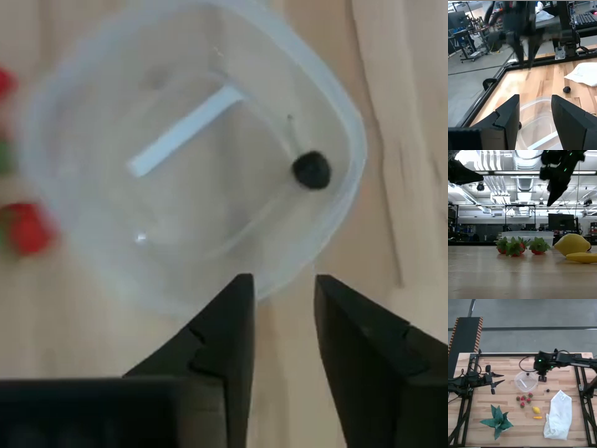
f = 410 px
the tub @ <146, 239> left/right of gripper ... left
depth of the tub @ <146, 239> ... 10.0 inches
